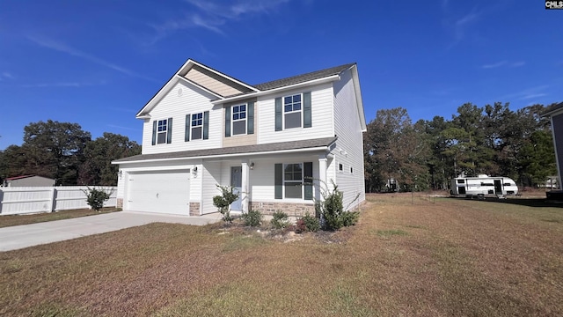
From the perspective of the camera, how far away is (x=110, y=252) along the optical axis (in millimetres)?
5770

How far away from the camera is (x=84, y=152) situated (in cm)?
4734

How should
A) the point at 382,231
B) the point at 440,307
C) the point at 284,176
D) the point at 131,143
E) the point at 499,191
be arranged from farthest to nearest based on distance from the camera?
the point at 131,143 → the point at 499,191 → the point at 284,176 → the point at 382,231 → the point at 440,307

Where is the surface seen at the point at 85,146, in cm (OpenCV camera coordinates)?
(-4198, -255, 4878)

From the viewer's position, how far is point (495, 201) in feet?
64.1

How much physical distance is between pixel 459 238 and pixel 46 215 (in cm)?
1909

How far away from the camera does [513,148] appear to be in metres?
35.6

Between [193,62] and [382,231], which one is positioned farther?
[193,62]

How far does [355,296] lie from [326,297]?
436 mm

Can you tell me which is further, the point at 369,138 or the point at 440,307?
the point at 369,138

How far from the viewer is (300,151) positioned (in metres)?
8.88

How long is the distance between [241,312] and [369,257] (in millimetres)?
3275

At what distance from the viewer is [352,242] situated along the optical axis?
6.35 m

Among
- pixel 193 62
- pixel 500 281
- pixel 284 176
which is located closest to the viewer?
pixel 500 281

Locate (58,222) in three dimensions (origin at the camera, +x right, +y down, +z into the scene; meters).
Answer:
(-9.93, 2.84, 10.13)

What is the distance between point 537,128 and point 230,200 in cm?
4862

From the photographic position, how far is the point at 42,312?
3.12 metres

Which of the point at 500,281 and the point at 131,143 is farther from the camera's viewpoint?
the point at 131,143

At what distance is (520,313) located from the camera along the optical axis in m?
2.92

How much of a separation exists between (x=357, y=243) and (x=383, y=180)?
114 ft

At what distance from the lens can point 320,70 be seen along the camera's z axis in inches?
477

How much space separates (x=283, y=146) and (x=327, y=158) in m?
1.89

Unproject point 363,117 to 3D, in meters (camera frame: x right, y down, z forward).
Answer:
(6.75, -3.36, 18.66)
